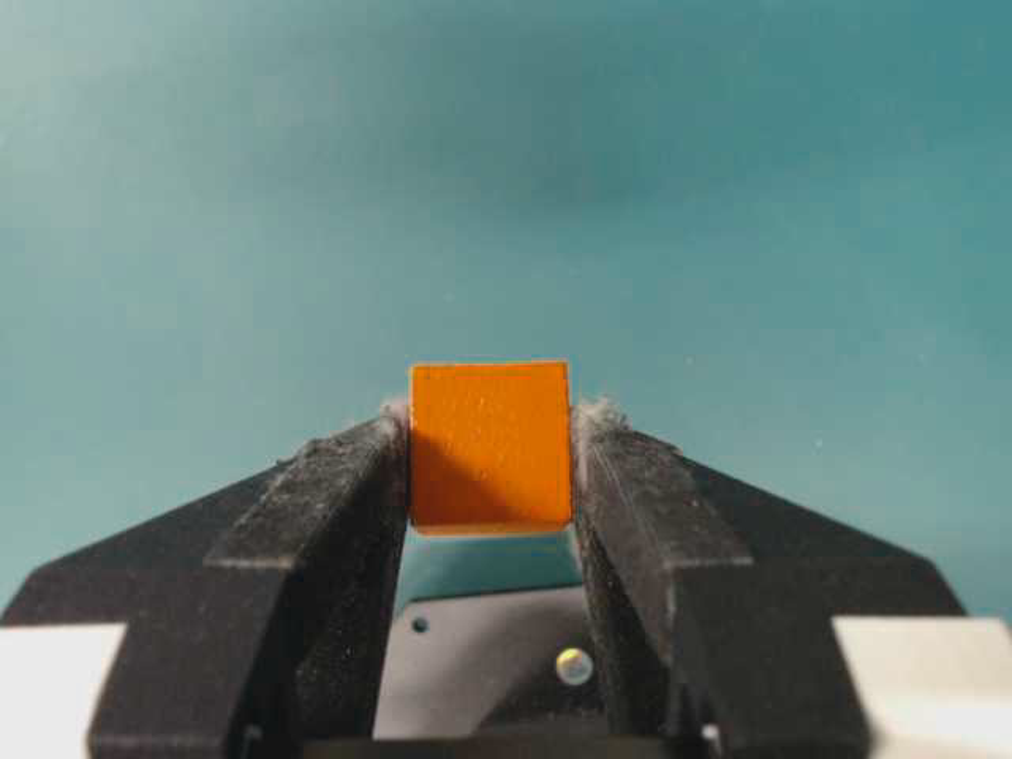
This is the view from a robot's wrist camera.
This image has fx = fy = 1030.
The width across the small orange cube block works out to 2.1 cm.
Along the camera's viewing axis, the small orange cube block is 14.0 cm out.
